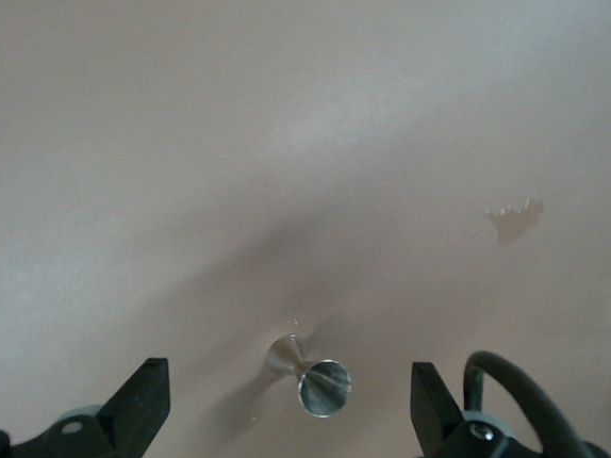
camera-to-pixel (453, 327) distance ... 54.6 centimetres
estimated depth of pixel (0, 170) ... 37.9 centimetres
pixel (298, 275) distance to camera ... 47.4 centimetres
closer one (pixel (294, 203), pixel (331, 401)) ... pixel (331, 401)
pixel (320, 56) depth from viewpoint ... 50.0 centimetres
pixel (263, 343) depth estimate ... 45.5 centimetres
